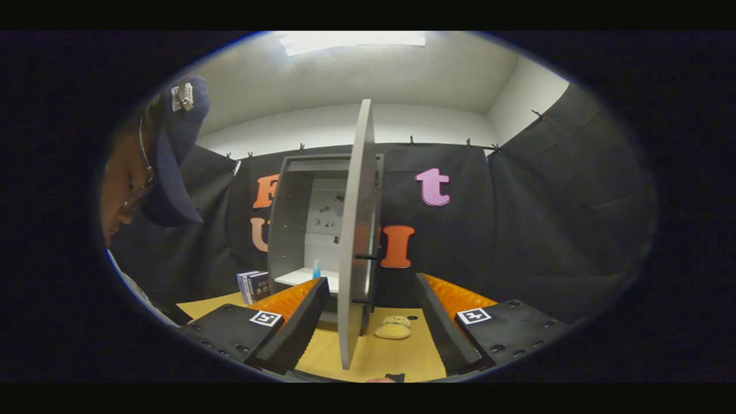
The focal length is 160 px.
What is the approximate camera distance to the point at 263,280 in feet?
2.473

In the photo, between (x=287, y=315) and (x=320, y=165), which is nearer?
(x=287, y=315)

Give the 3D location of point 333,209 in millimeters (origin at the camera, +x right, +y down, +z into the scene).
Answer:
(-204, 28, 948)

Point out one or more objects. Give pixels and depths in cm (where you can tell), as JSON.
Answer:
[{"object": "blue-and-white box", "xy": [253, 286], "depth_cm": 67.6}, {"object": "grey cabinet door", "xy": [357, 230]}, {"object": "small yellowish plush toy", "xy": [393, 329]}, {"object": "dark cap", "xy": [175, 156]}, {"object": "small blue bottle", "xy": [315, 268]}]

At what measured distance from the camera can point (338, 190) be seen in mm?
966

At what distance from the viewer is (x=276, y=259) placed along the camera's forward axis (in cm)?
63.6

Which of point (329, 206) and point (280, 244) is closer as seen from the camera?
point (280, 244)

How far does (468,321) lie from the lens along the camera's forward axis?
64mm

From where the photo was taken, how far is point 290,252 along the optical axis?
76.0cm

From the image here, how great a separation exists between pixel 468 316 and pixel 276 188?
2.616 feet

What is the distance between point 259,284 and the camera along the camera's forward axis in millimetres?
720

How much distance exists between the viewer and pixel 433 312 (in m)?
0.092

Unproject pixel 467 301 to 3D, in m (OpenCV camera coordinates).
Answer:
(0.073, 0.071, 0.087)

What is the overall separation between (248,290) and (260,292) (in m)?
0.084

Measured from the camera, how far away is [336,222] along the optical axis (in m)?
0.932

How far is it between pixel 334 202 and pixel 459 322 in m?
0.928

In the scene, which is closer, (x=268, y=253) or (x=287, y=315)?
(x=287, y=315)

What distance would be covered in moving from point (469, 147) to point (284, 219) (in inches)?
49.22
